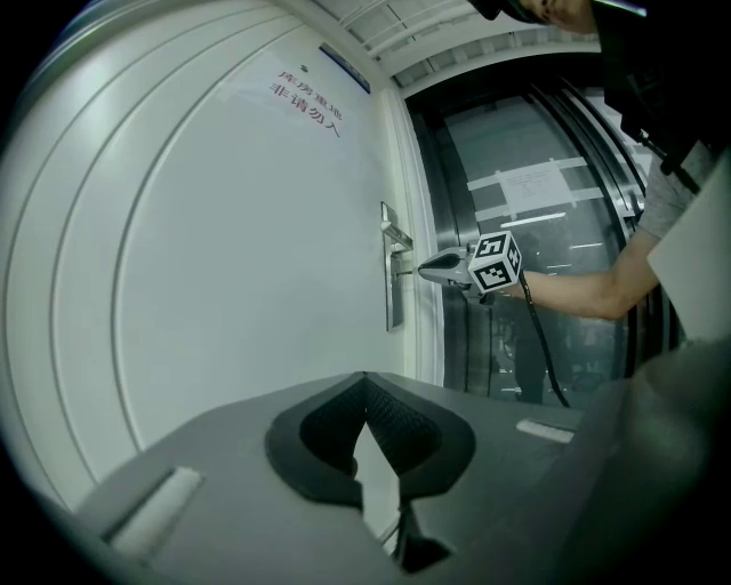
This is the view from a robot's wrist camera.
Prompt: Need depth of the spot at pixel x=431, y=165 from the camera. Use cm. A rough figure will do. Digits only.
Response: 72

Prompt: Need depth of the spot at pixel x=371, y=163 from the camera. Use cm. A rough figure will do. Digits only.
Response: 40

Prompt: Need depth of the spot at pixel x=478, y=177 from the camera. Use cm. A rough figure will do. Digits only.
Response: 67

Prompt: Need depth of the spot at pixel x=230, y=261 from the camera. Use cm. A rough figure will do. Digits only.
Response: 16

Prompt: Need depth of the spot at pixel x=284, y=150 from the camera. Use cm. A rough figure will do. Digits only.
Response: 21

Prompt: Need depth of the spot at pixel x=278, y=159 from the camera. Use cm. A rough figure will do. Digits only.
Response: 20

